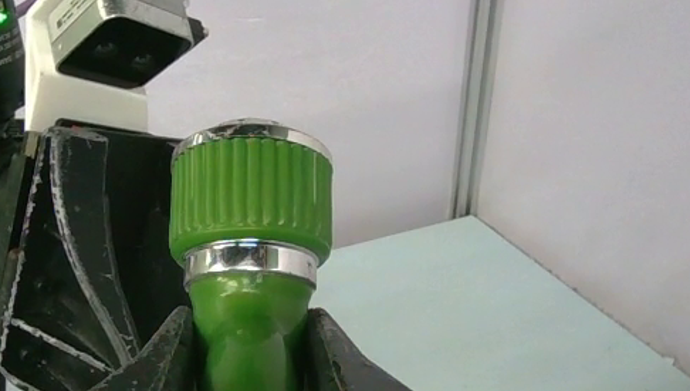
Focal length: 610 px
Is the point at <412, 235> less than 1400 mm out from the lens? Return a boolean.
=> true
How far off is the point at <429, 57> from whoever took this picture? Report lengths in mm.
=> The point at <429, 57> lies at roughly 894 mm from the camera.
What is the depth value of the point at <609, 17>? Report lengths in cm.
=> Along the camera's viewing axis, the point at <609, 17> is 72.5 cm out.
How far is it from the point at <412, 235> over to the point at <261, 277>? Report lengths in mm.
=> As the crow flies, the point at <412, 235> to the point at <261, 277> is 829 mm.
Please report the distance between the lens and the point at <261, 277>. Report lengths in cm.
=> The distance from the camera to the point at <261, 277> is 12.1 cm.
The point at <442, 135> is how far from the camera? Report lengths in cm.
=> From the viewpoint of this photo, the point at <442, 135> is 96.3 cm away.
